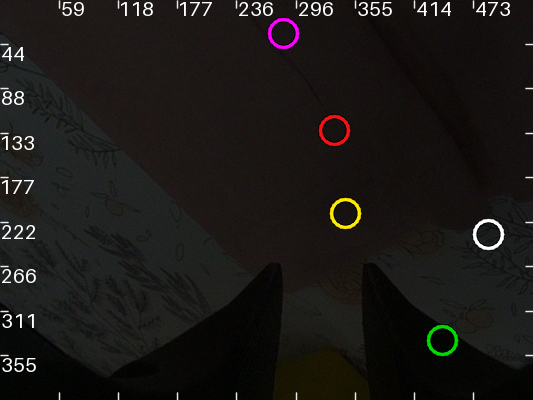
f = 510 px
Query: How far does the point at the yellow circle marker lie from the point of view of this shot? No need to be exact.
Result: 171 mm
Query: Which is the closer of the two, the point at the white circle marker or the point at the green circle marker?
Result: the point at the green circle marker
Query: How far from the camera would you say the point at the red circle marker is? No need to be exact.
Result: 158 mm
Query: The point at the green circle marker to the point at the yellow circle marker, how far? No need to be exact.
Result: 88 mm
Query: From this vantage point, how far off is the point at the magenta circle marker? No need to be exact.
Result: 148 mm
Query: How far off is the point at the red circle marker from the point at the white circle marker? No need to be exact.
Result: 61 mm
